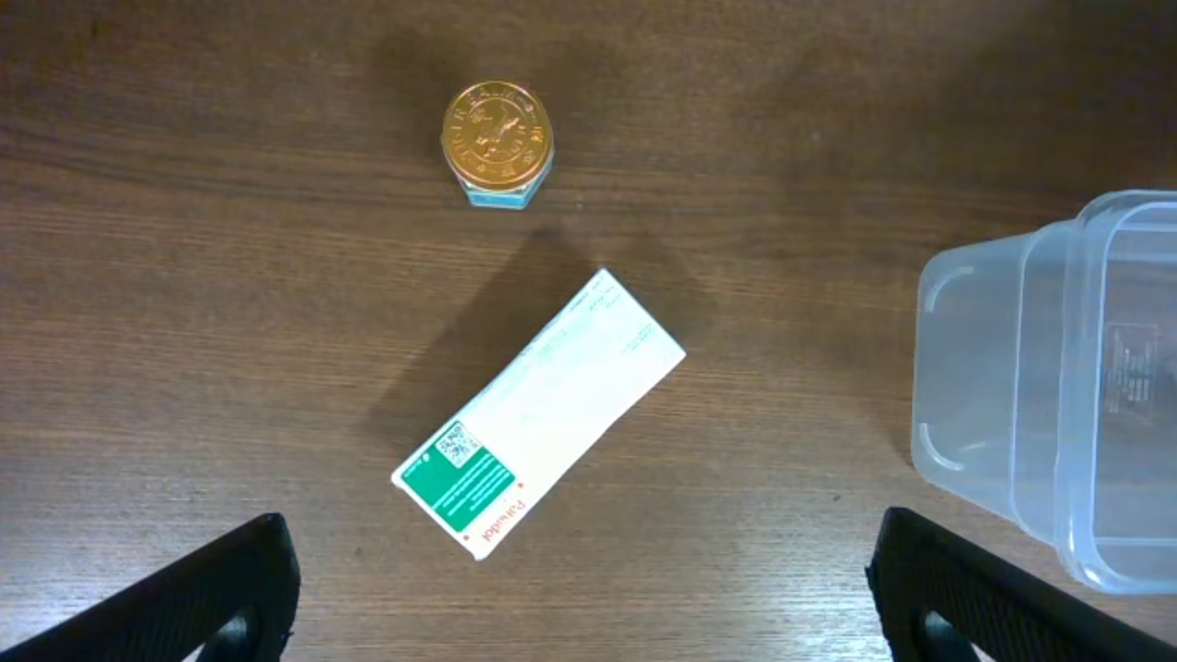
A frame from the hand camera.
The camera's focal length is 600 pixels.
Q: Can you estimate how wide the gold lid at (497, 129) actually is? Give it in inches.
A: 1.5
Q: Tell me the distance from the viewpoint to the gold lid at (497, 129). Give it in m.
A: 0.217
